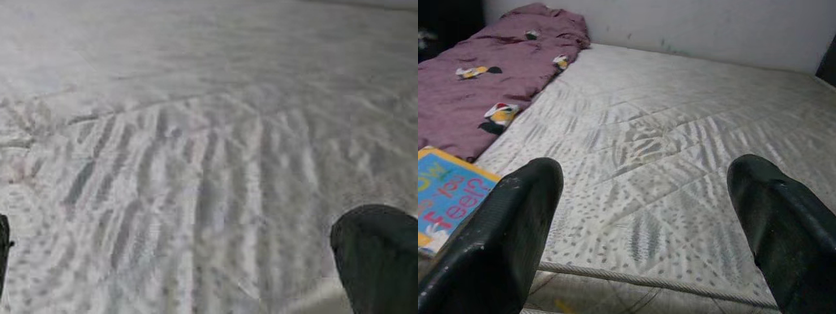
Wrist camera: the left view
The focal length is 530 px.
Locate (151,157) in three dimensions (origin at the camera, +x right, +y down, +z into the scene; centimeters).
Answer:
(-7.4, 0.1, 67.2)

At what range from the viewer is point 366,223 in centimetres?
9.7

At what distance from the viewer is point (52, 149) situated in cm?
66.0

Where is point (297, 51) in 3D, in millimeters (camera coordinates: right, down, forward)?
(168, -203, 1078)

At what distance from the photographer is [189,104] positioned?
0.814m

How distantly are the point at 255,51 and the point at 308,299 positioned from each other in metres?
0.715

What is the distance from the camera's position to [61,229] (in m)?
0.527

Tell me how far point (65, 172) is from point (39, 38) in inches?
18.09

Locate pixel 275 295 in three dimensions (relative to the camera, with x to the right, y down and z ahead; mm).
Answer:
(60, 129, 495)

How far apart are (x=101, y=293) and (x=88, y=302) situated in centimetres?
1.6

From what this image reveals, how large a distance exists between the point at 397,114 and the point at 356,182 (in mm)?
244

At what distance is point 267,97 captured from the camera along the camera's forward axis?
877mm

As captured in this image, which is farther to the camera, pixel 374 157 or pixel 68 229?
pixel 374 157

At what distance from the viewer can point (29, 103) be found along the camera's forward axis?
756mm

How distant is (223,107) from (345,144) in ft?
0.607

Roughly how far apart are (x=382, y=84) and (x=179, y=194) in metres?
0.526

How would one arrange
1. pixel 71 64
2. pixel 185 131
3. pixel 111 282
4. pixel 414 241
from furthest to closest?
pixel 71 64 → pixel 185 131 → pixel 111 282 → pixel 414 241

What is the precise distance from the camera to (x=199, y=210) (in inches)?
23.29

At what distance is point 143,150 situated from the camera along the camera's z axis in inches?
26.98

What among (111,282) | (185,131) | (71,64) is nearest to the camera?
(111,282)

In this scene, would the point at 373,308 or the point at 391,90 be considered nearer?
the point at 373,308

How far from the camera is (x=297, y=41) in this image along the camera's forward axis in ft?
3.715

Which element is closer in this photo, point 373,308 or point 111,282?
point 373,308
